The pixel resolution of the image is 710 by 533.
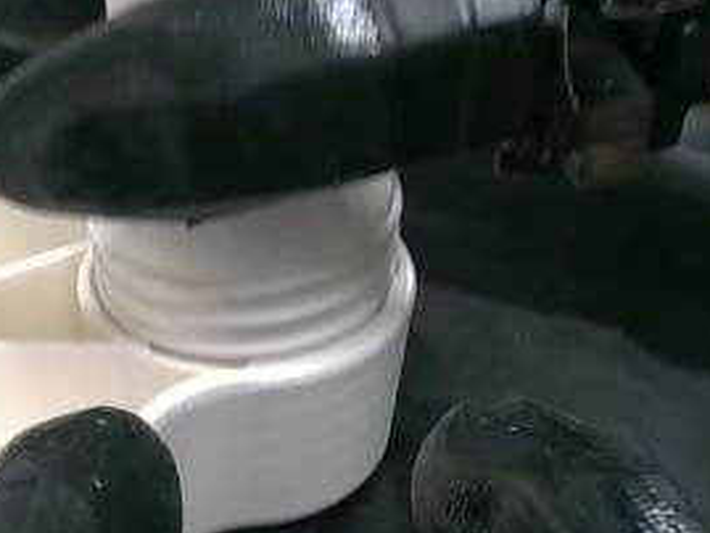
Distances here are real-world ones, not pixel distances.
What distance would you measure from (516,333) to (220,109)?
109mm

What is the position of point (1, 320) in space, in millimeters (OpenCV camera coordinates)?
(-56, 9, 163)

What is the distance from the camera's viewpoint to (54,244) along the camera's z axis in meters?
0.191

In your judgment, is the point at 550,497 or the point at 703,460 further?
the point at 703,460

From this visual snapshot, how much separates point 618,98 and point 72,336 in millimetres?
90

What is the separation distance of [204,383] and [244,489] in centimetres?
2.1

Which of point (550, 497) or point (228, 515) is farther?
point (228, 515)

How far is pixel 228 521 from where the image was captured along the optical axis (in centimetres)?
16.0

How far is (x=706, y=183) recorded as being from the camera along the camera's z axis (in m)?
0.238

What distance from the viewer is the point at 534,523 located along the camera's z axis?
75 mm

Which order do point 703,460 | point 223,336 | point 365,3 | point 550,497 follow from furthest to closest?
point 703,460 → point 223,336 → point 365,3 → point 550,497

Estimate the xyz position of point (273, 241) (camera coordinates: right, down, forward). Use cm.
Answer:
(-1.1, -0.3, 14.1)

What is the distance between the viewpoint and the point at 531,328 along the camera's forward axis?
215mm

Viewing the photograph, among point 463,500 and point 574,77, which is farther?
point 574,77

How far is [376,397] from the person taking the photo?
16.6 centimetres

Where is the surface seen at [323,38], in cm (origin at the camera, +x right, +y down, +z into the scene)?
(-0.4, -2.4, 11.8)

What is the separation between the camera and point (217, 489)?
0.156 meters

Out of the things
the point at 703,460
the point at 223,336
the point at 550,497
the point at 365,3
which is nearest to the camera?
the point at 550,497

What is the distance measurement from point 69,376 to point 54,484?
0.081 meters

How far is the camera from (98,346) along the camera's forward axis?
154 millimetres

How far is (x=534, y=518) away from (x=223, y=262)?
0.076m

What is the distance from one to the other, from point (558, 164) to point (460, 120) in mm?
19

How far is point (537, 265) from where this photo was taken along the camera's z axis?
0.228m
